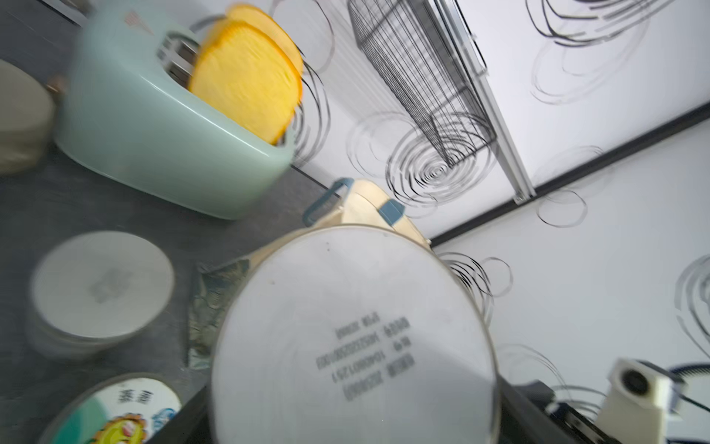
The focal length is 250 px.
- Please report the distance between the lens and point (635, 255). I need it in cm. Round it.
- 63cm
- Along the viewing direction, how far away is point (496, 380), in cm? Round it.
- 7cm
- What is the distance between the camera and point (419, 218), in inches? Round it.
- 35in
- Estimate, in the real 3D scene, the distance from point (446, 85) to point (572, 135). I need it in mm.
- 425mm
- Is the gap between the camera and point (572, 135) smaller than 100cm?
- Yes
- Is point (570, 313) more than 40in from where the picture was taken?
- No
